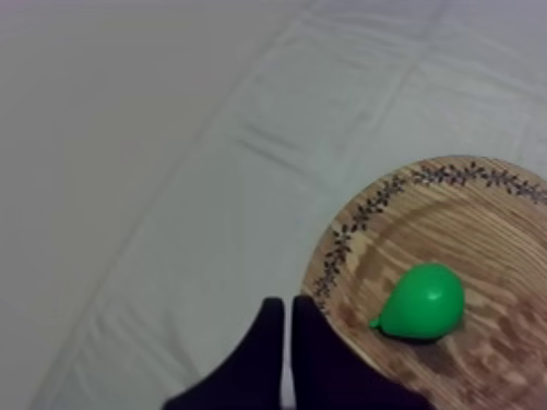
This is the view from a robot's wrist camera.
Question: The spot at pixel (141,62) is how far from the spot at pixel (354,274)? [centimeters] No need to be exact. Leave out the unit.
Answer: 37

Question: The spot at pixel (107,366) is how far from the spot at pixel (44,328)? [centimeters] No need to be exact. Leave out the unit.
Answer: 10

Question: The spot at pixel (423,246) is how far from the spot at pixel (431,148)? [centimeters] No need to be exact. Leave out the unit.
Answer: 12

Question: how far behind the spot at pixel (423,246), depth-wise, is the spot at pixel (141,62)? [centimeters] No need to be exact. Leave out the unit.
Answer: 7

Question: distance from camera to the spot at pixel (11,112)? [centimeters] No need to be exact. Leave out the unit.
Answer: 39

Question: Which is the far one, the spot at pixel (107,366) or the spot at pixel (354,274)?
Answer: spot at pixel (107,366)

